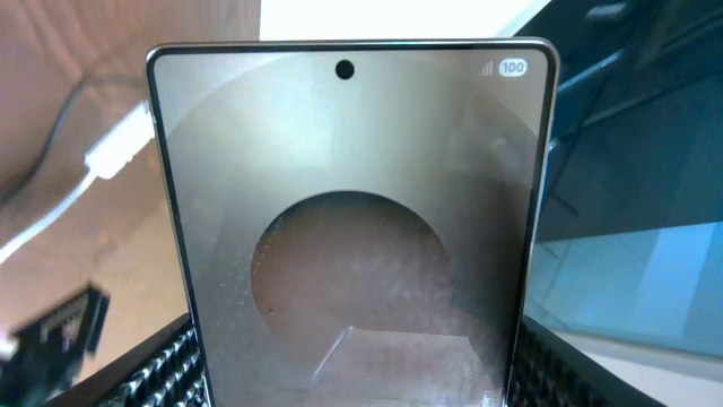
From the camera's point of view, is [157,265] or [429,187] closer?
[429,187]

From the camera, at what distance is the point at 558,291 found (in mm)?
1833

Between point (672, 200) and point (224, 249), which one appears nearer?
point (224, 249)

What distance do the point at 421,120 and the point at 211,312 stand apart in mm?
68

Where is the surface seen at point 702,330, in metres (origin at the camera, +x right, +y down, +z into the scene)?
(1.251, 0.469, 1.347)

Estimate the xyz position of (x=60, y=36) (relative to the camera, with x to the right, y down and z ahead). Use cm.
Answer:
(-30.4, -16.7, 36.3)

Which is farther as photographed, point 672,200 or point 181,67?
point 672,200

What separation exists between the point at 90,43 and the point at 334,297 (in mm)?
474

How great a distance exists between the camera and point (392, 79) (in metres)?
0.075

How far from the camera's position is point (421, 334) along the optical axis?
91 mm

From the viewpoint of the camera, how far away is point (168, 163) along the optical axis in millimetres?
81

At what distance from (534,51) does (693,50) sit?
2.168 meters

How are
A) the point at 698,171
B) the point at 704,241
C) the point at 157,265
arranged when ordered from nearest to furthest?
the point at 157,265 → the point at 704,241 → the point at 698,171

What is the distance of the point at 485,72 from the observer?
73 mm

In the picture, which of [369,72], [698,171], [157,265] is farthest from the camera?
[698,171]

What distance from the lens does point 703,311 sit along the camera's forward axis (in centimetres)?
136.4

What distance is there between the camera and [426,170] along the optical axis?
80mm

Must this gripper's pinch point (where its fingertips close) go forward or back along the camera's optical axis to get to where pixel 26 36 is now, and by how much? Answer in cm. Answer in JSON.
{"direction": "forward", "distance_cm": 24.0}

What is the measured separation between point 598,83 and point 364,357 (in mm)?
2292

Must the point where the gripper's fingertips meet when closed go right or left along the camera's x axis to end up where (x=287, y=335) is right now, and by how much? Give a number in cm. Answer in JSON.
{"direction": "left", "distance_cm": 1.8}

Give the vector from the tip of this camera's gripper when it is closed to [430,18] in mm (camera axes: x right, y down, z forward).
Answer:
(95, -294, 418)

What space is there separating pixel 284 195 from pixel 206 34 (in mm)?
629

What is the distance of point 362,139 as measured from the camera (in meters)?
0.078

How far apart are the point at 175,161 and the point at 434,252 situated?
0.062 meters

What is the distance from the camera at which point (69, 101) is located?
432mm

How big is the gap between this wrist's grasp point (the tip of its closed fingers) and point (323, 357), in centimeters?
1.1

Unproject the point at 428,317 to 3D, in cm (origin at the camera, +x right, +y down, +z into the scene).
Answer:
(1.6, 2.8, 9.0)
